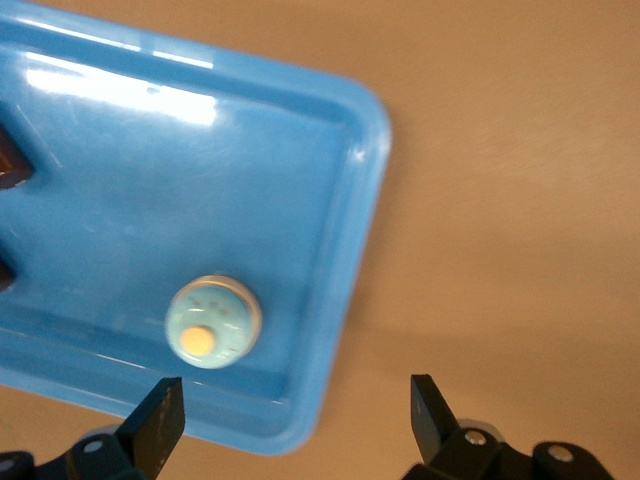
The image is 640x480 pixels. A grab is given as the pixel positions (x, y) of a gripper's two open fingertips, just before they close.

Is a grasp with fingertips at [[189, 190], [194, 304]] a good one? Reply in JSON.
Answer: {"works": false, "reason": "finger_hits_object"}

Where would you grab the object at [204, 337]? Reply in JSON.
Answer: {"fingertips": [[171, 278], [262, 354]]}

